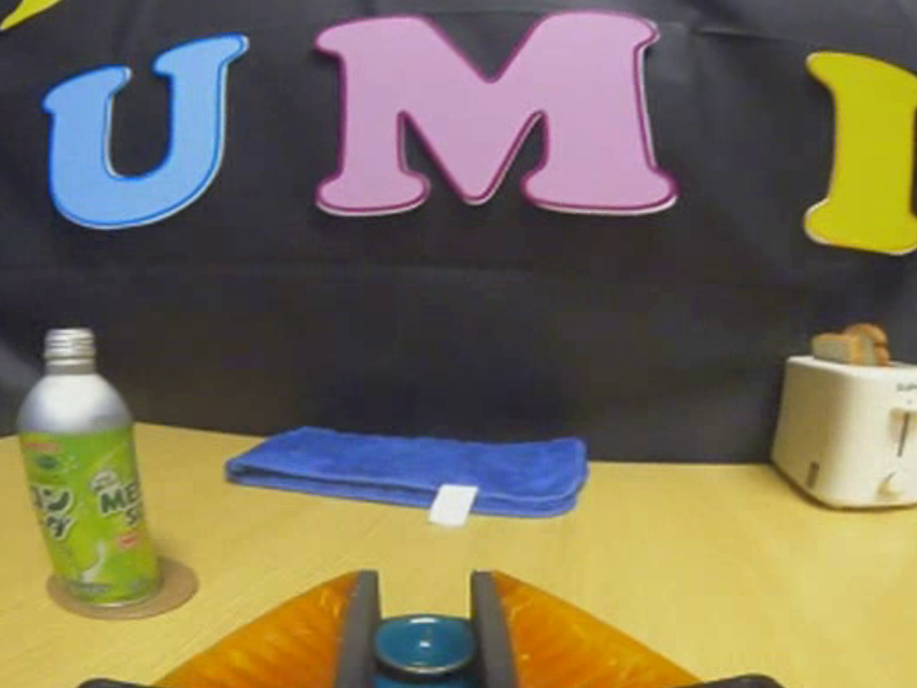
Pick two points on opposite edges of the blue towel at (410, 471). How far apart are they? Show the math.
Actual size ≈ 34.1 cm
Endpoints: (227, 464), (582, 479)
Size in the image = √((582 - 227)² + (479 - 464)²) = 355 px
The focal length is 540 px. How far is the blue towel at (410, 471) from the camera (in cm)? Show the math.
Depth = focal length × actual size / size in the image = 540 × 34.1 / 355 = 51.9 cm
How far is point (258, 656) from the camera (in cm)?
9.2
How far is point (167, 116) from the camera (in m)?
0.496
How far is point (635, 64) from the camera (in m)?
0.398
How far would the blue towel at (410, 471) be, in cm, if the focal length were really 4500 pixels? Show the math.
Depth = focal length × actual size / size in the image = 4500 × 34.1 / 355 = 432.3 cm
